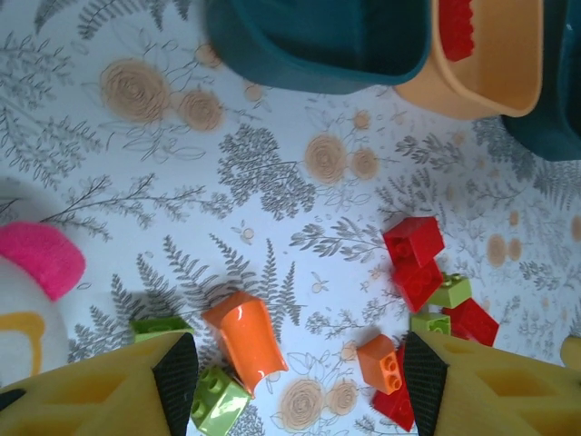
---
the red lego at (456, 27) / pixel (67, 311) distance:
40.8 centimeters
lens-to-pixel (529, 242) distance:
45.4 centimeters
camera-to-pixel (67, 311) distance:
19.7 centimeters
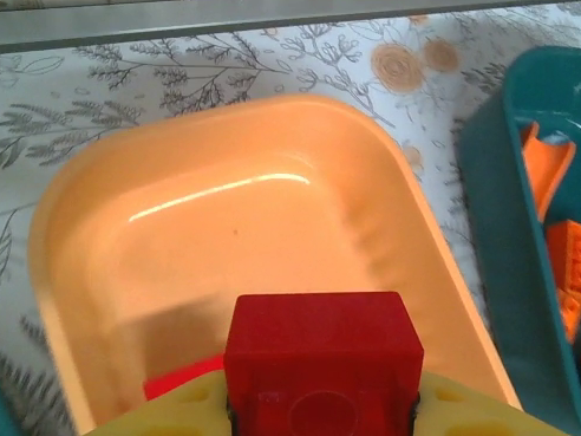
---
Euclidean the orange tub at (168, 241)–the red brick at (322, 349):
17.7 centimeters
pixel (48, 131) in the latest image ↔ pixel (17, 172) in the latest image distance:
2.6 centimeters
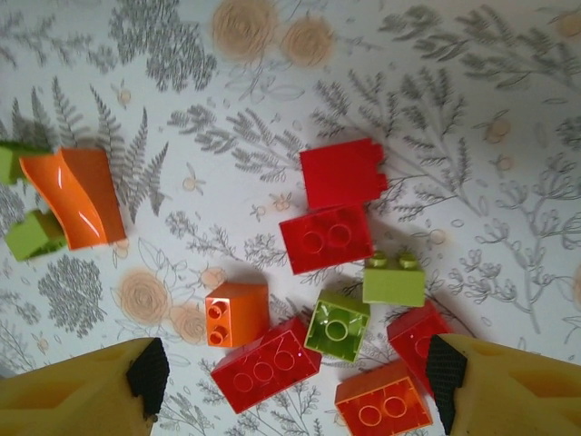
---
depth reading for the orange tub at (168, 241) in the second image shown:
23.7 centimeters
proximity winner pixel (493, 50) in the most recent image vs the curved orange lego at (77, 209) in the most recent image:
pixel (493, 50) in the most recent image
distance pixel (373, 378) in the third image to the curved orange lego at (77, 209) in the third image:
21.7 centimeters
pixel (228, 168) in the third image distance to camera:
22.9 centimeters
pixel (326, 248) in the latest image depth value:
20.1 centimeters
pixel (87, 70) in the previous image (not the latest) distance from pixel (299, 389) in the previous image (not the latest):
24.3 centimeters
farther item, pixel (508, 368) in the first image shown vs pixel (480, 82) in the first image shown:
pixel (480, 82) in the first image shown
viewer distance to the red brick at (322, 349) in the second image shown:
7.3 centimeters
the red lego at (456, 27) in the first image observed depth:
35.0 centimeters
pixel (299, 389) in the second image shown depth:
7.3 centimeters
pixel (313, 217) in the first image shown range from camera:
28.3 centimeters
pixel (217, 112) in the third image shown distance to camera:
22.6 centimeters
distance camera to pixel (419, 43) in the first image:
26.1 centimeters
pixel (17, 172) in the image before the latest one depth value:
23.4 centimeters
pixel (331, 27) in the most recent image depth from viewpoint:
20.6 centimeters
